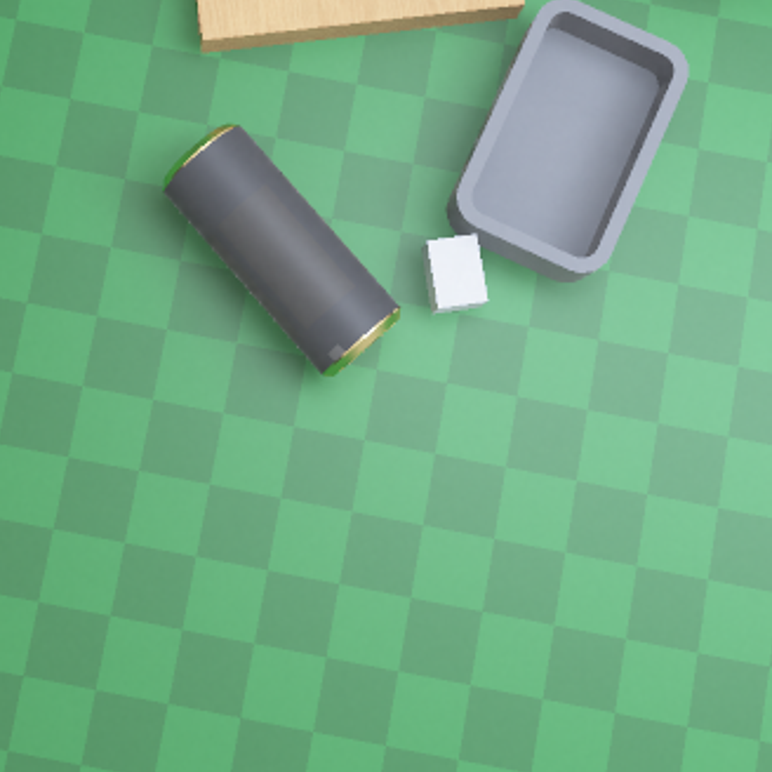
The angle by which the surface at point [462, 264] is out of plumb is 90°.
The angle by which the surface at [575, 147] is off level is 0°.
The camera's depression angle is 82°.
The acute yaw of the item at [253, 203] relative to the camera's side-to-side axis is 49°.
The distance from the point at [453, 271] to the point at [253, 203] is 112 mm.
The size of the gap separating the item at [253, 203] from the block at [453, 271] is 20 mm.
